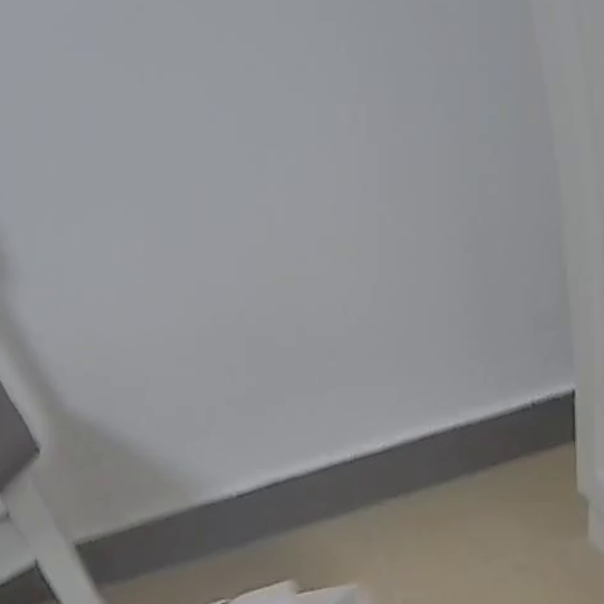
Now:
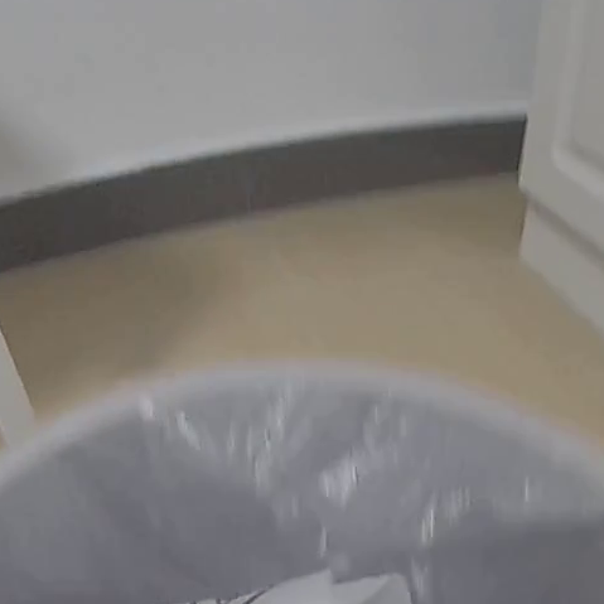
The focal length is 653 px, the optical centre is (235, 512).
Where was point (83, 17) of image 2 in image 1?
[206, 377]
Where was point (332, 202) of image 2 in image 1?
[429, 487]
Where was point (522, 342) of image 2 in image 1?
out of view
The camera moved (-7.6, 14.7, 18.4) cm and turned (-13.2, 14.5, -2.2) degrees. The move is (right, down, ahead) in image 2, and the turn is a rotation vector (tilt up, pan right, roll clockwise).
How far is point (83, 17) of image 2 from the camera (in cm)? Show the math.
Match in image 1: (206, 377)
Lens distortion: too large to triangulate
Depth: about 57.8 cm
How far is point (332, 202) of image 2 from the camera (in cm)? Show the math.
Match in image 1: (429, 487)
Lens distortion: too large to triangulate
Depth: about 81.2 cm
